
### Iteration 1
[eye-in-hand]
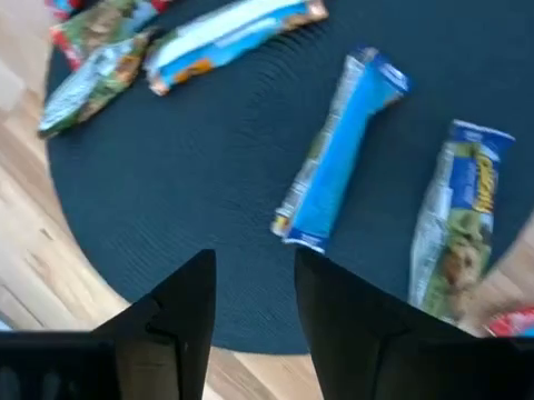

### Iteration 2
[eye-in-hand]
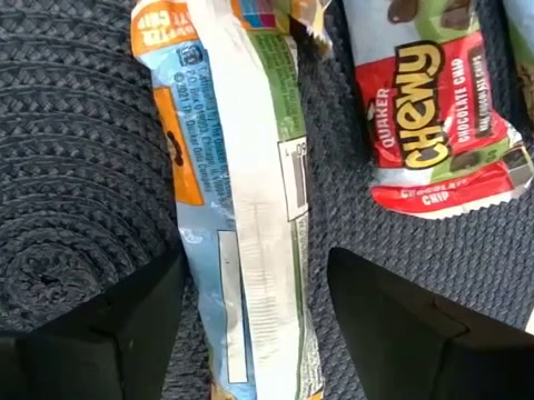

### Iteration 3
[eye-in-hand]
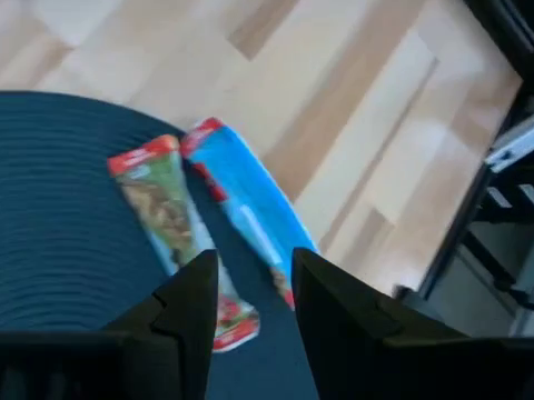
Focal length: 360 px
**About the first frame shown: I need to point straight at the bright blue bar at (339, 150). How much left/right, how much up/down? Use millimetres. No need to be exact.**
Move 65 millimeters right and 7 millimeters up.

